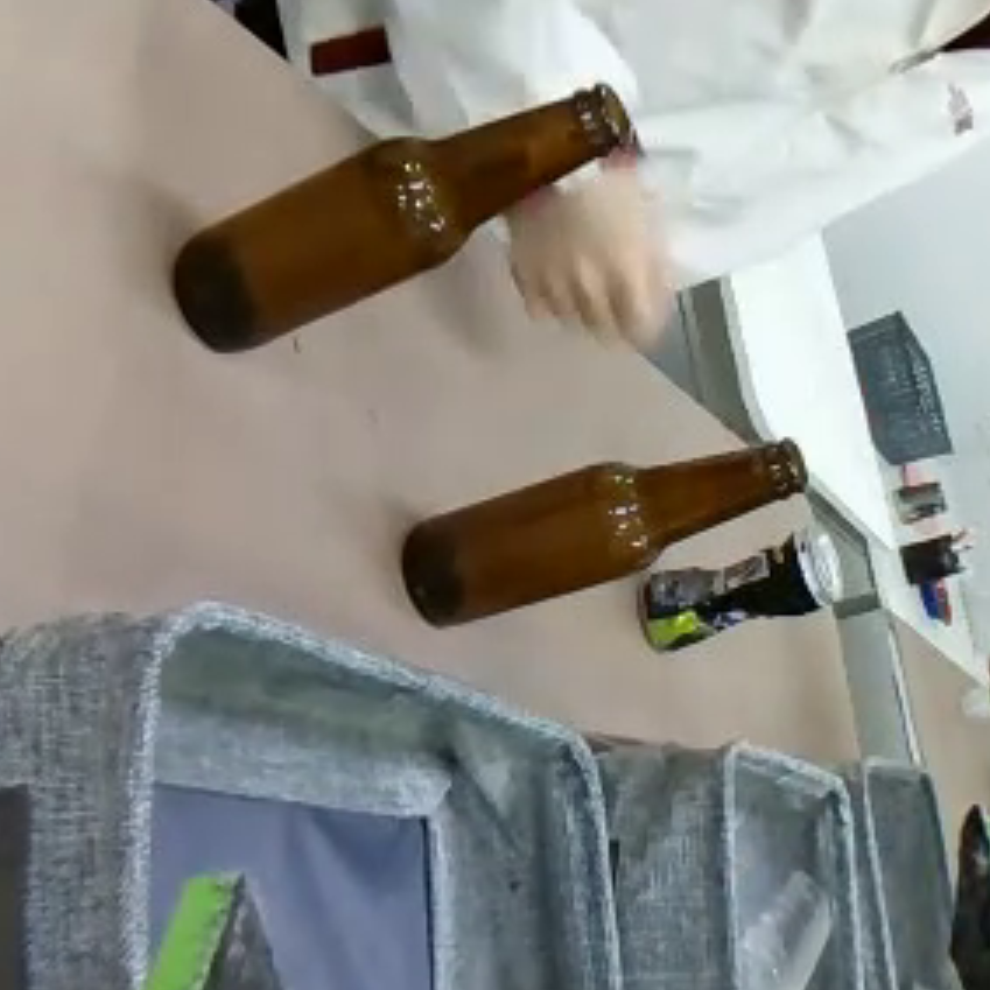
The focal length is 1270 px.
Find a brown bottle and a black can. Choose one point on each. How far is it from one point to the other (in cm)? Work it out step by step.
Brown bottle: pixel (383, 215), depth ≈ 45.1 cm
Black can: pixel (694, 606), depth ≈ 82.2 cm
Offset in the image plane ≈ 21.8 cm
Depth offset = 82.2 - 45.1 = 37.1 cm
Total distance = sqrt(offset in the image plane^2 + depth offset^2) = sqrt(21.8^2 + 37.1^2) = 43.0 cm
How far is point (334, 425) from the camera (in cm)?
57.8
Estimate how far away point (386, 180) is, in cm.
44.9
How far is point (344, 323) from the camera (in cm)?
60.7
